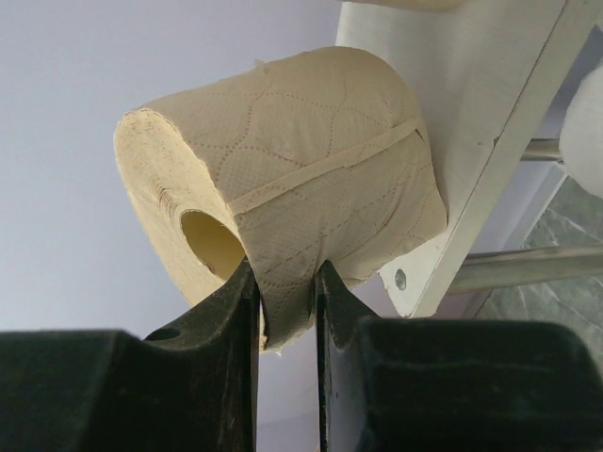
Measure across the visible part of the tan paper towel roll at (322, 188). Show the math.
Real size ≈ 13.5 cm
Endpoints: (154, 245), (429, 153)
Apparent size = √((429 − 154)² + (245 − 153)²) = 290 px
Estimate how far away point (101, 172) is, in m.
0.375
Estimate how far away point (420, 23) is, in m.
0.183
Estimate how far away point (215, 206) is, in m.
0.113
